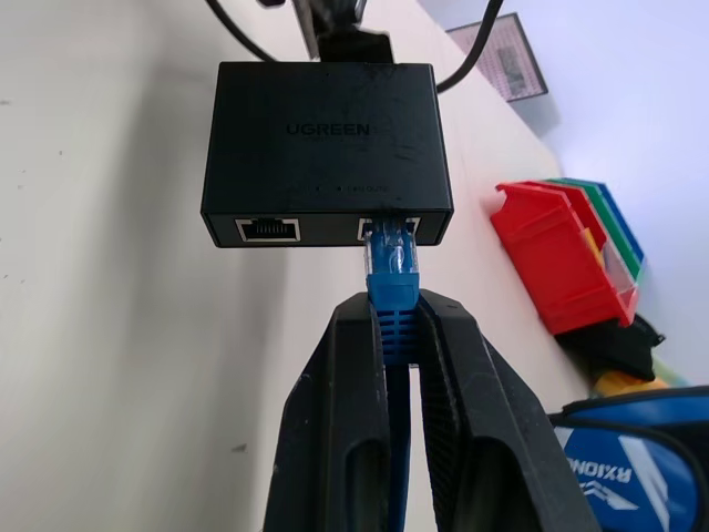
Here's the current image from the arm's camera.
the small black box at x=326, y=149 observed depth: 4.3 inches
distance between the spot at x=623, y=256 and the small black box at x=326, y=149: 23.0 inches
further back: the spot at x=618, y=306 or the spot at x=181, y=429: The spot at x=618, y=306
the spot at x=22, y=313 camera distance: 5.2 inches
